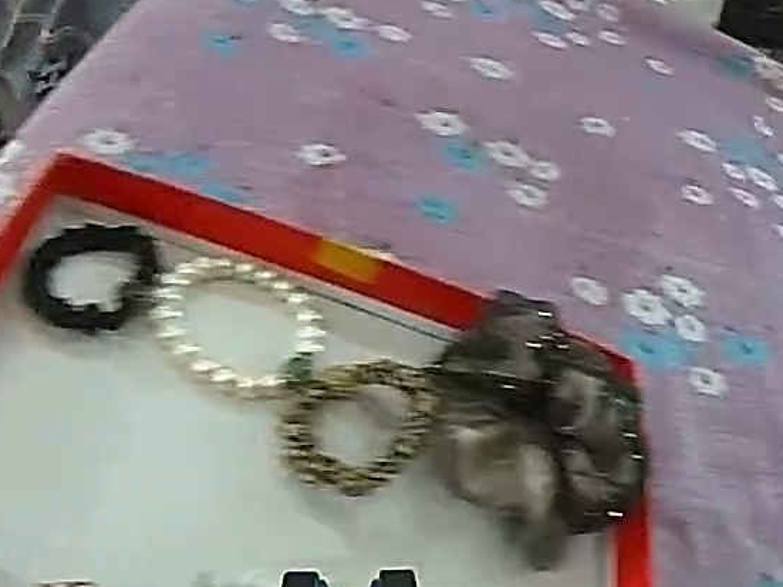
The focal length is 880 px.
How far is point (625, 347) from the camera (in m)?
0.417
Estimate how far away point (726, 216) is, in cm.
52.6
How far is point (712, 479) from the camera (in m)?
0.385
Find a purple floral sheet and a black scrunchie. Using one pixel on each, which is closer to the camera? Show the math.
Purple floral sheet: at (360, 66), depth ≈ 49.4 cm
Black scrunchie: at (91, 239), depth ≈ 33.2 cm
Comparison: 33.2 < 49.4
Answer: black scrunchie
